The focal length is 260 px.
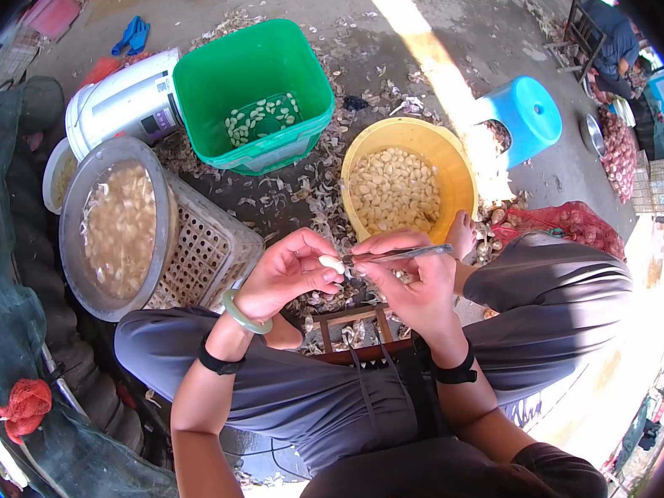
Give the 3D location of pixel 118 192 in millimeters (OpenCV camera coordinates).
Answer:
(-465, -131, 412)

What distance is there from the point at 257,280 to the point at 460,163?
24.69 inches

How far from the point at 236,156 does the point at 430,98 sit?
772 millimetres

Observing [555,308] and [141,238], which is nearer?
[555,308]

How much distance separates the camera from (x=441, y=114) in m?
0.808

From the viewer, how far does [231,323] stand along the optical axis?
270 mm

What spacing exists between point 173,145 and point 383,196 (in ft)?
2.409

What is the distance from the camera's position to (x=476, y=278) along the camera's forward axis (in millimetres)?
435

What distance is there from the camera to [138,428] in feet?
1.712

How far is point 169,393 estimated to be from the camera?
0.300 meters

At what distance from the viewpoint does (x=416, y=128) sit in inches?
24.04

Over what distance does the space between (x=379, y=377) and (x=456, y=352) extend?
8.30 inches

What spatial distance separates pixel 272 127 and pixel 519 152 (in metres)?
0.844

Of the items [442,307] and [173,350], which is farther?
[173,350]

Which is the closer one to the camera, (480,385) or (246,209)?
(480,385)

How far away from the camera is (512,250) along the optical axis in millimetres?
420

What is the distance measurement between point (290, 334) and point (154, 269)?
0.421m

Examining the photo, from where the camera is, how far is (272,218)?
0.769 meters

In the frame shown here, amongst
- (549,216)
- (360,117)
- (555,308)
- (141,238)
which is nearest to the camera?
(555,308)

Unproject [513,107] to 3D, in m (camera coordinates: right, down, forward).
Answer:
(0.569, -0.446, 0.565)

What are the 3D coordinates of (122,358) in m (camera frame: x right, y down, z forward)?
(-0.338, 0.173, 0.285)

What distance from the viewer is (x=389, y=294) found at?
0.768 ft

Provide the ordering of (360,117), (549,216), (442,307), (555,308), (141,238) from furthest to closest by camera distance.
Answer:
1. (360,117)
2. (549,216)
3. (141,238)
4. (555,308)
5. (442,307)
